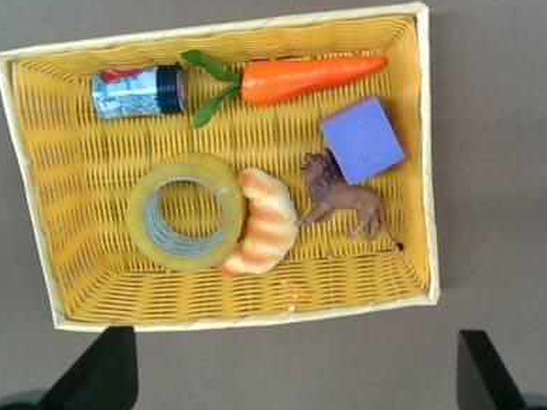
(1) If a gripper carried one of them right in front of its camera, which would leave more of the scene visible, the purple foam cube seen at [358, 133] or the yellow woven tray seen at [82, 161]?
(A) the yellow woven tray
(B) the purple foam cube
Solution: B
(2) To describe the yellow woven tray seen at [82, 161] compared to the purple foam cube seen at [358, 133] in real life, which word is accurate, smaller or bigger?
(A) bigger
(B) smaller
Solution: A
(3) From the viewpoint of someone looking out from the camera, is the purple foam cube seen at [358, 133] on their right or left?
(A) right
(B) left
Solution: A
